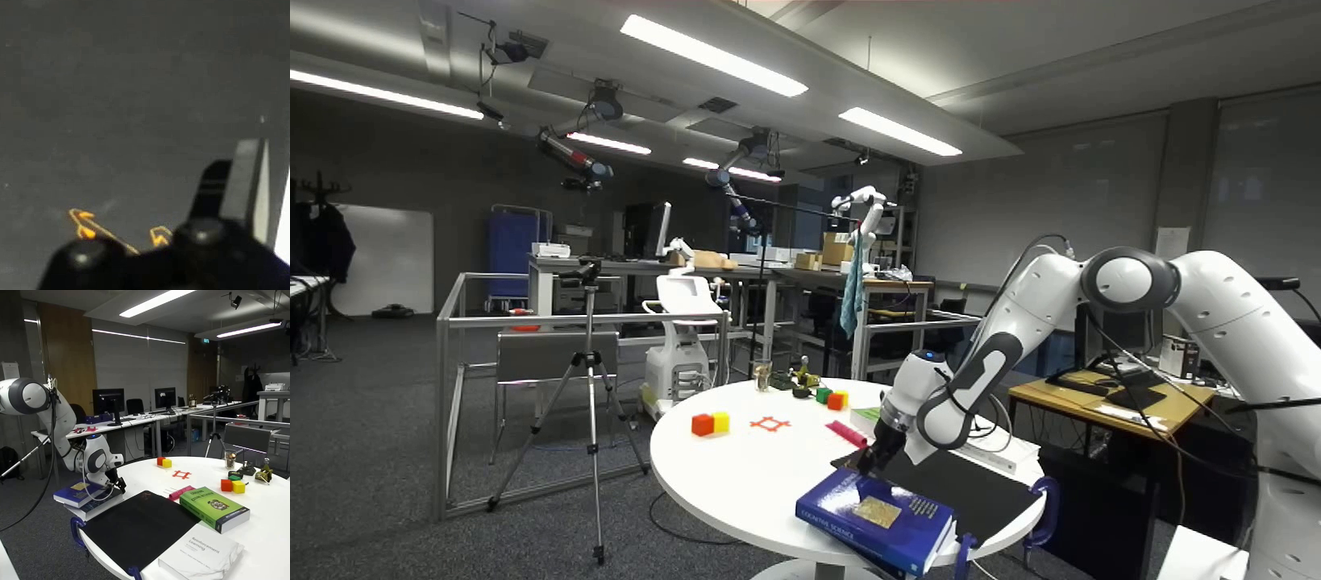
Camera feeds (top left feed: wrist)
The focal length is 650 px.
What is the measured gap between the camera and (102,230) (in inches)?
10.70

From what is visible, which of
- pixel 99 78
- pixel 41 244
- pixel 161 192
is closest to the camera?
pixel 99 78

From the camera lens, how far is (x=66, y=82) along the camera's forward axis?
218mm

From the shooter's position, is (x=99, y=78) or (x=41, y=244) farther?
(x=41, y=244)

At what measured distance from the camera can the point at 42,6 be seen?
0.651 feet

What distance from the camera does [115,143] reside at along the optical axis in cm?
23.5

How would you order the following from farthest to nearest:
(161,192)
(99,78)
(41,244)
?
1. (41,244)
2. (161,192)
3. (99,78)

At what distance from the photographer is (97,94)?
220 millimetres

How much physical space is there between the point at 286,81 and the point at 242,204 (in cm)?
8.6

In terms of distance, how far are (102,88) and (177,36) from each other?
3.4 cm

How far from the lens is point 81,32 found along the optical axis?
202mm

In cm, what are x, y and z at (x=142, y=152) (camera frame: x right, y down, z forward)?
(0.0, 0.3, 23.6)

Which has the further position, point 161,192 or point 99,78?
point 161,192

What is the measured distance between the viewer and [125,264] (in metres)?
0.113

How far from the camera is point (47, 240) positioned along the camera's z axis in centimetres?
28.1

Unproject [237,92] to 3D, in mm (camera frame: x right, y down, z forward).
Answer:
(29, -17, 208)

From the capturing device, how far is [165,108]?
219 mm

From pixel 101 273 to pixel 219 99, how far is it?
4.42 inches

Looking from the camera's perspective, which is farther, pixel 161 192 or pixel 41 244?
pixel 41 244

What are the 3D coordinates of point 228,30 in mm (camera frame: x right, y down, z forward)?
(24, -34, 192)

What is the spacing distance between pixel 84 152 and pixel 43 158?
0.60 inches

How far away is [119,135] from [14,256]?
0.088m
